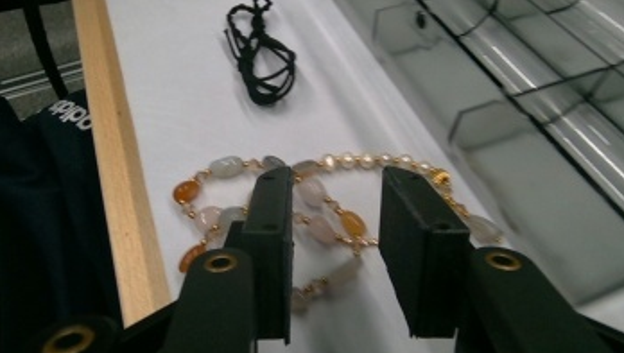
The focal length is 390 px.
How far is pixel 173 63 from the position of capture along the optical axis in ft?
0.571

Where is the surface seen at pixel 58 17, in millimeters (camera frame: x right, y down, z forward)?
(-816, -514, 1223)

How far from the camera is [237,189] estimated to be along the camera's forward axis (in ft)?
0.450

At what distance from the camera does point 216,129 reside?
15.2 cm

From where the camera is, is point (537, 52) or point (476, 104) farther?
point (537, 52)

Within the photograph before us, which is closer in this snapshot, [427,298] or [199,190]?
[427,298]

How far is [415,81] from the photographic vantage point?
144mm

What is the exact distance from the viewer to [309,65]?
0.173 metres

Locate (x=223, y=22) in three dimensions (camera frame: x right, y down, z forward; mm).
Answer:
(-44, -76, 191)

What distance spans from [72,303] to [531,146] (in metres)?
0.208

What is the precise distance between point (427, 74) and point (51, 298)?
19.1 centimetres

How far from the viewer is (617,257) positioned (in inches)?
4.79

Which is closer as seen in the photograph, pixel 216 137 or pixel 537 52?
pixel 216 137

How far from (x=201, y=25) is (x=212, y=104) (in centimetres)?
5.5

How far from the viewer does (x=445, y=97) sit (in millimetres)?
130

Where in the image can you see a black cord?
[260,45]

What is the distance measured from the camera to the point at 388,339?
0.110 meters

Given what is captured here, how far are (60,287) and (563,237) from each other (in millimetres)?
209
